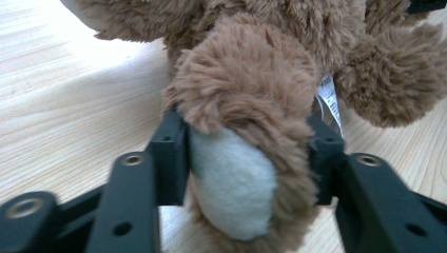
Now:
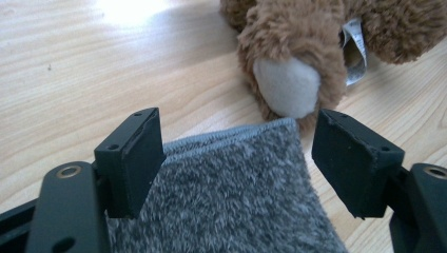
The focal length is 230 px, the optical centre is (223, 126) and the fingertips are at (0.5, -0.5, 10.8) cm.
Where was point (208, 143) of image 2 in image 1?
out of view
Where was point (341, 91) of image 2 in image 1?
[310, 202]
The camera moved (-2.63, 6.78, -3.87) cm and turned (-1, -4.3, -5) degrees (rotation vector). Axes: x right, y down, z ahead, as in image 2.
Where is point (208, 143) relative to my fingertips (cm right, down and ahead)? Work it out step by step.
Same point in image 1: out of view, so can't triangulate
Depth ≈ 14.6 cm
Right of the camera = (x − centre x) × depth / focal length = (208 − 223) × 14.6 / 230 = -1.0 cm
Down from the camera = (y − centre y) × depth / focal length = (143 − 126) × 14.6 / 230 = 1.1 cm
Offset = (right, down, depth) − fingertips = (-1.0, 1.1, 14.6) − (0.5, -0.5, 10.8) = (-1.5, 1.6, 3.8) cm
Between the fingers? no
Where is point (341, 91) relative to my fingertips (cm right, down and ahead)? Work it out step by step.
Same point in image 1: (310, 202)
Lens distortion: small
With the camera's turn undone = (310, 202) rotated by (1, 4.3, 5) degrees = (323, 208)
Disparity in y = 208 − 91 = 117 px
Pixels from centre = 208 − 126 = 82 px
Depth = (focal length × move down − pixels from centre × move ahead) / disparity = (230 × 6.78 − 82 × (-3.87)) / 117 = (1559.4 − (-317.34)) / 117 = 1876.74 / 117 = 16.0 cm
Right of the camera = (x − centre x) × depth / focal length = (341 − 223) × 16.0 / 230 = 8.2 cm
Down from the camera = (y − centre y) × depth / focal length = (91 − 126) × 16.0 / 230 = -2.4 cm
Offset = (right, down, depth) − fingertips = (8.2, -2.4, 16.0) − (0.5, -0.5, 10.8) = (7.7, -1.9, 5.2) cm
Between the fingers? no
